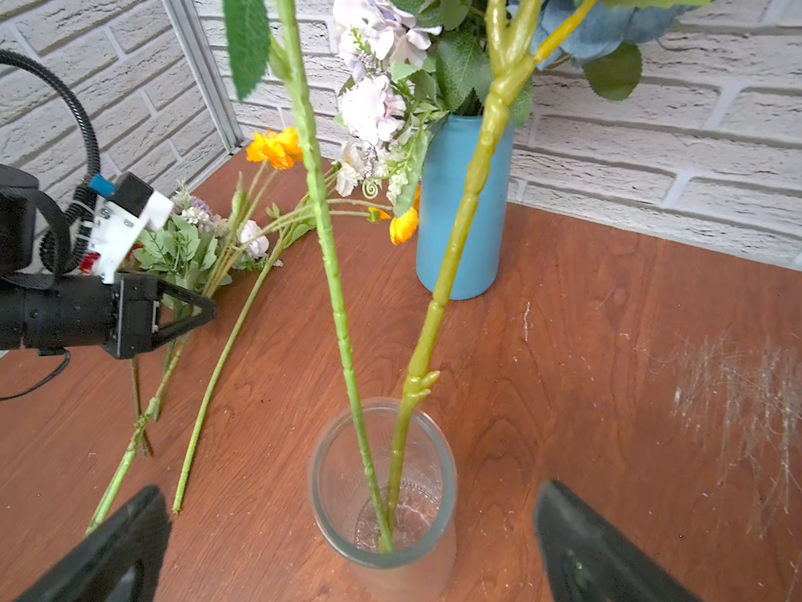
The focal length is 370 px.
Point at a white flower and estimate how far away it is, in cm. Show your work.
Location: (369, 105)
Endpoints: (355, 84), (391, 138)
Size in the image = sqrt((391 - 355)^2 + (138 - 84)^2) = 65 px
True size ≈ 4.4 cm
Distance from the camera = focal length * true size / size in the image = 370 * 4.4 / 65 = 25.0 cm
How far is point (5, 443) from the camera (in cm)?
44.6
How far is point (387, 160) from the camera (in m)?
0.276
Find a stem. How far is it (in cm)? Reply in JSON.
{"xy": [192, 445], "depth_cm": 39.8}
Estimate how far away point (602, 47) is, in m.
0.180
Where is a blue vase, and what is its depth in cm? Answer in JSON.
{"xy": [451, 149], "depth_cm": 31.8}
